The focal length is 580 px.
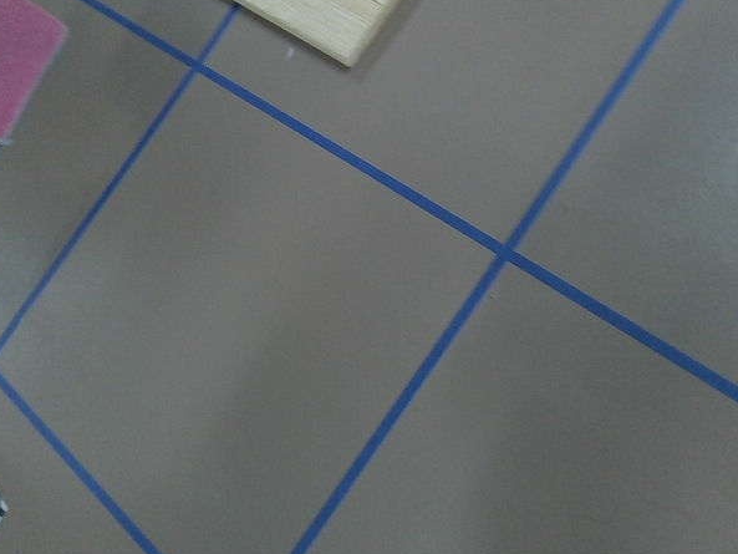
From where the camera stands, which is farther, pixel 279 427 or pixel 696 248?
pixel 279 427

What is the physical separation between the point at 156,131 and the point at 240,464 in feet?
1.182

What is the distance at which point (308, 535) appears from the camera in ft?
1.574

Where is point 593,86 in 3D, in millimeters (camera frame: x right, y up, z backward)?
(191, 162, -484)

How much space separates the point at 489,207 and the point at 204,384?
305 mm

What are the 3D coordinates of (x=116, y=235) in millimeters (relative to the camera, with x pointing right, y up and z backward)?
(-264, 43, -608)

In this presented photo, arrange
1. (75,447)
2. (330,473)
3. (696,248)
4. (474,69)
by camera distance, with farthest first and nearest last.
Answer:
(75,447) > (474,69) > (330,473) > (696,248)

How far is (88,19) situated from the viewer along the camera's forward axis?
693mm

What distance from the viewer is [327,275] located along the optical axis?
1.718ft

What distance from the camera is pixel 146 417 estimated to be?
0.552 m

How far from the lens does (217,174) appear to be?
58.6 centimetres

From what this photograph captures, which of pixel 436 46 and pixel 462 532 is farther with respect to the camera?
pixel 436 46

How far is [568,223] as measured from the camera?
0.466 metres

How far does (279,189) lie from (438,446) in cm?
28.0

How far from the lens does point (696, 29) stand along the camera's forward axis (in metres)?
0.467

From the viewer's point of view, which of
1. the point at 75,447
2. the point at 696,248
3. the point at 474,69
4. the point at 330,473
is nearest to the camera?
the point at 696,248

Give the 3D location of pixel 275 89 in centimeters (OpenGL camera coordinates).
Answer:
(-9.5, 19.2, -58.6)

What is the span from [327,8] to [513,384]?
15.83 inches

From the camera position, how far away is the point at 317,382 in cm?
50.5

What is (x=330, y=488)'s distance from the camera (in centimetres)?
48.2

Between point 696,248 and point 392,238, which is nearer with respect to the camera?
point 696,248

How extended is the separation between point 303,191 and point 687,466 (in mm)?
389

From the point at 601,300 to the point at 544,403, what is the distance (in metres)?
0.092
